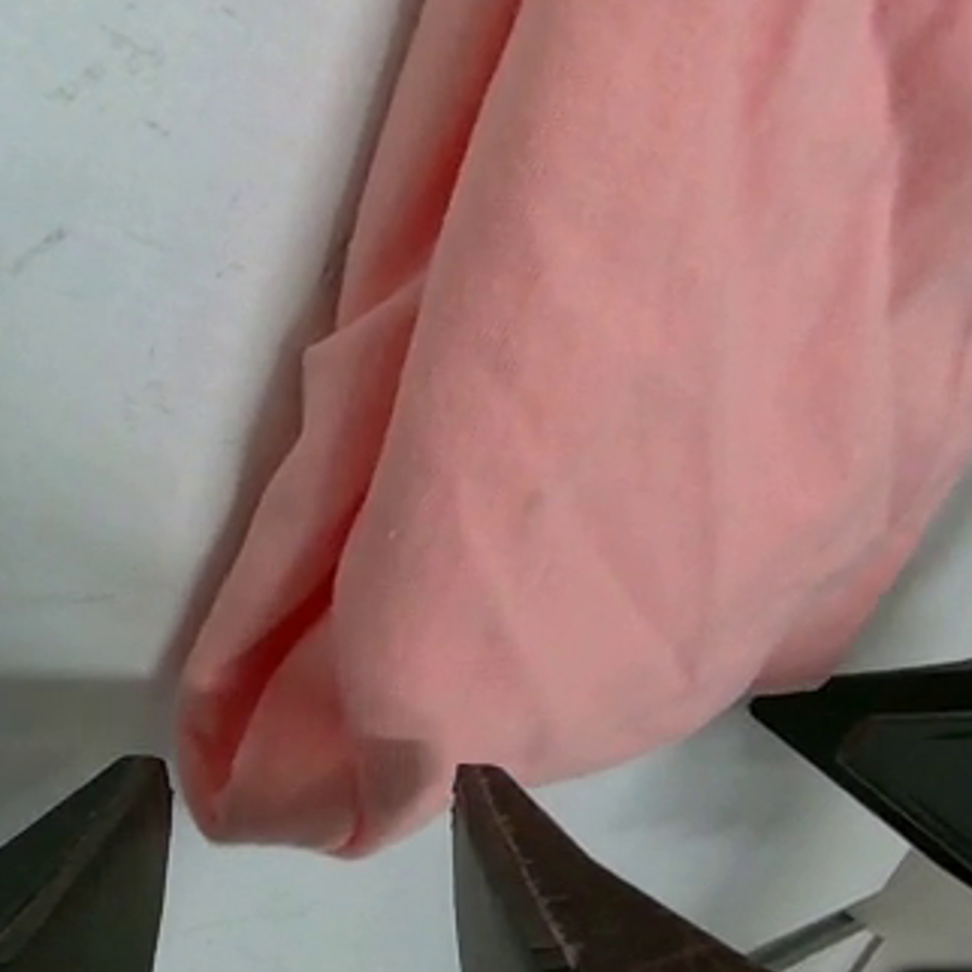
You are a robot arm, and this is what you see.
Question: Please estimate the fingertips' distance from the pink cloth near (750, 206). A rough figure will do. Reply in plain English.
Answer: Straight-line range from the fingertips to the pink cloth: 9 centimetres.

